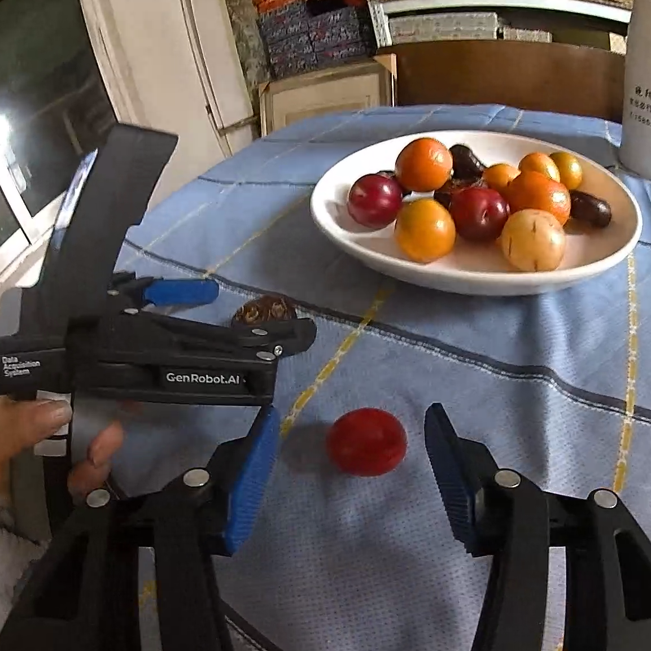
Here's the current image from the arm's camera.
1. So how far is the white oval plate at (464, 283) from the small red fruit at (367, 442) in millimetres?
The actual distance between the white oval plate and the small red fruit is close to 88 millimeters.
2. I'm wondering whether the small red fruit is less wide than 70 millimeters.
yep
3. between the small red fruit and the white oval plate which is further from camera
Of the small red fruit and the white oval plate, the one sitting further away is the white oval plate.
